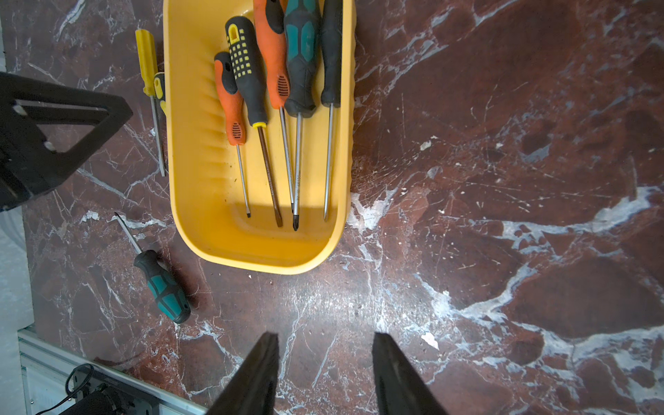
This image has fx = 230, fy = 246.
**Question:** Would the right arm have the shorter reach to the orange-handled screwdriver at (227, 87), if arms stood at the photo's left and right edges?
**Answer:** no

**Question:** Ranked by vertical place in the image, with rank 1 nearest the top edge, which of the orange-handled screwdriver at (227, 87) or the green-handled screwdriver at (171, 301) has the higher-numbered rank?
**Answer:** the green-handled screwdriver

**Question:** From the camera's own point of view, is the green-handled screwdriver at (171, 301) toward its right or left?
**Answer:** left

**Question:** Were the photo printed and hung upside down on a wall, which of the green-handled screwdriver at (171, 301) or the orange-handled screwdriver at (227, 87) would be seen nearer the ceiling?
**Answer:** the green-handled screwdriver

